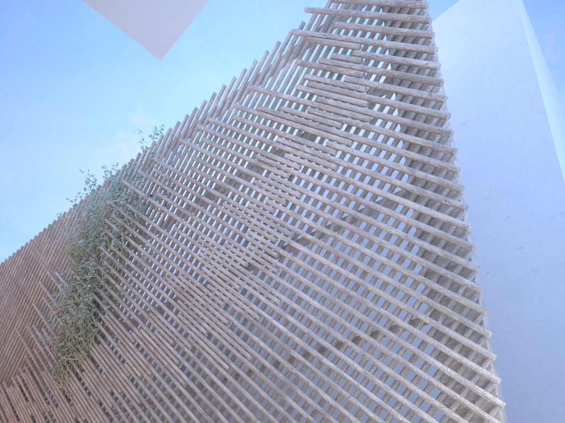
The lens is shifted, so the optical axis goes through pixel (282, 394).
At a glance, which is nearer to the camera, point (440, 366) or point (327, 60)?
point (440, 366)

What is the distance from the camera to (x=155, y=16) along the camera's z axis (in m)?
2.98

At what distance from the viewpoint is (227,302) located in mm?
3146

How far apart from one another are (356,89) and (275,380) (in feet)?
6.09

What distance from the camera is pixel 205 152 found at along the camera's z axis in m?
3.59

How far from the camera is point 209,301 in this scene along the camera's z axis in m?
3.25

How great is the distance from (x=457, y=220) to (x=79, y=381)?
11.3 feet

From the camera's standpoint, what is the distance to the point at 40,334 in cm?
463

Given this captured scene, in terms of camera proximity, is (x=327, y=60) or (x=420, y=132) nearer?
(x=420, y=132)

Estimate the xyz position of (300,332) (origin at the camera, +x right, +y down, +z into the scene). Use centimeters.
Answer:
(11, -38, 278)

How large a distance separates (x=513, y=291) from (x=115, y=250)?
3.34 meters

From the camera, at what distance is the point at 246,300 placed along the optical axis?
303 centimetres

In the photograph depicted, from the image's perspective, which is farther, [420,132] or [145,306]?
[145,306]

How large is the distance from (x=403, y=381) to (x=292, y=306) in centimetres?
89

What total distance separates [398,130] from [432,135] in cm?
155

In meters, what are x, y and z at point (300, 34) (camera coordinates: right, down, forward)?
(0.13, -2.52, 3.18)

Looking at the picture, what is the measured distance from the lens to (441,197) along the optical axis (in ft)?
7.60

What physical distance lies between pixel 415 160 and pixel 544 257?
112 centimetres

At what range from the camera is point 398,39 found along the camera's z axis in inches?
107

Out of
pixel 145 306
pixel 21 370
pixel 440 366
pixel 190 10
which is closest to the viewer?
pixel 440 366

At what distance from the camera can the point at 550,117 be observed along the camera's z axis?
3.21 meters

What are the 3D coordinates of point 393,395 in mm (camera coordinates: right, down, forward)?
(560, 7, 2287)

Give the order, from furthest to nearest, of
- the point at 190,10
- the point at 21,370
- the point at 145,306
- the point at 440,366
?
1. the point at 21,370
2. the point at 145,306
3. the point at 190,10
4. the point at 440,366
